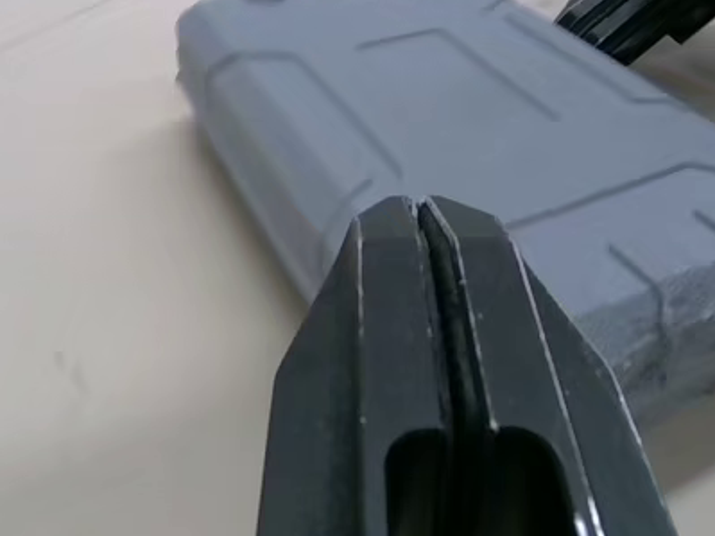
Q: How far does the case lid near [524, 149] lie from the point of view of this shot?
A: The case lid near [524, 149] appears at a camera distance of 177 millimeters.
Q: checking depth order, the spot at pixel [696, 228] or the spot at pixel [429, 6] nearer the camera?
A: The spot at pixel [696, 228] and the spot at pixel [429, 6] differ in depth, and the closer of them is the spot at pixel [696, 228].
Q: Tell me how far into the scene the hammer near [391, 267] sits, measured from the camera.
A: This photo doesn't show any hammer.
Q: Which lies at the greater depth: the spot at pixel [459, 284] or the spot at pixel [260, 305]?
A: Of the spot at pixel [459, 284] and the spot at pixel [260, 305], the camera is farther from the spot at pixel [260, 305].
